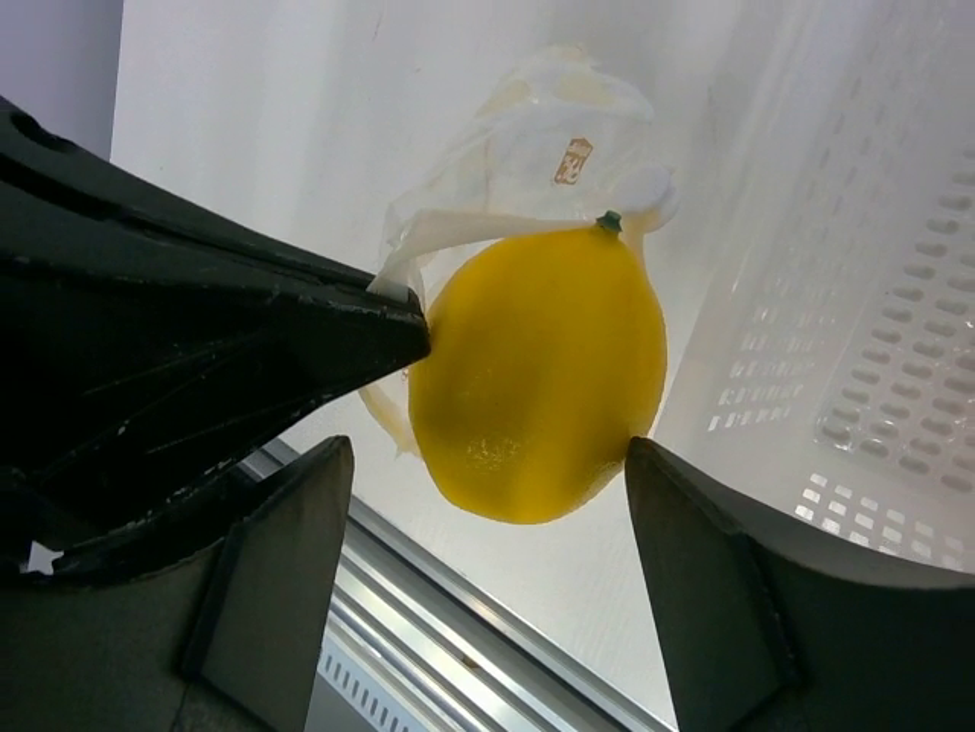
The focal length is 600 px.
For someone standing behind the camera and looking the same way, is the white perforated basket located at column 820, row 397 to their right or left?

Right.

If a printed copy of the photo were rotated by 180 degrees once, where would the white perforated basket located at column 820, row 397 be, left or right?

Left.

